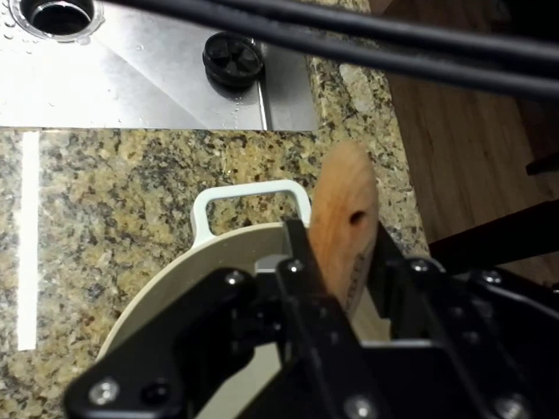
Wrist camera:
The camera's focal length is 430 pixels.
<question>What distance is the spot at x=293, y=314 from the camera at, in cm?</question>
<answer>9.9 cm from the camera.</answer>
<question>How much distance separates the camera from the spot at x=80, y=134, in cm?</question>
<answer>35.9 cm from the camera.</answer>
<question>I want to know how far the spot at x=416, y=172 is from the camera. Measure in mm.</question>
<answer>It's roughly 1582 mm from the lens.</answer>
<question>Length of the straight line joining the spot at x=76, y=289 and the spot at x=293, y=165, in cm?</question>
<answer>About 22.1 cm.</answer>
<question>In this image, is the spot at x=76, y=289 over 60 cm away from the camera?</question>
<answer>no</answer>
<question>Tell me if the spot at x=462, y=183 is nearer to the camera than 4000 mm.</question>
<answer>yes</answer>
